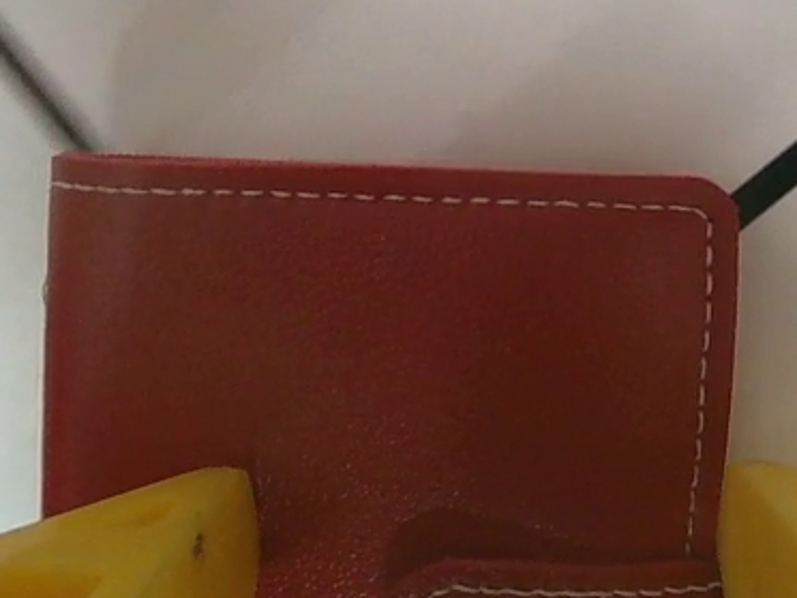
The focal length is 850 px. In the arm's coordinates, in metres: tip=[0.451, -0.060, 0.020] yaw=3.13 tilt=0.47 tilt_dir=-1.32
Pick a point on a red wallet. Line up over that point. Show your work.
Red wallet: pixel (463, 371)
Going straight down, the gripper lands at: (485, 512)
Error right in the picture ≈ -0.001 m
Error up in the picture ≈ 0.017 m
Picture right, in the arm's axes = (cos(yaw), sin(yaw)) = (cos(3.13), sin(3.13)) = (-1.000, 0.012)
Picture up, in the arm's axes = (-sin(yaw), cos(yaw)) = (-0.012, -1.000)
Move = error right × picture right + error up × picture up = -0.001 × (-1.000, 0.012) + 0.017 × (-0.012, -1.000) = (0.001, -0.017) m
Goal = tip + move = (0.451, -0.060) + (0.001, -0.017) = (0.452, -0.077) m
Length of the move = √(0.001² + (-0.017)²) = 0.017 m
Lined up before moving (within 0.02 m)? 0.017 < 0.02, so yes
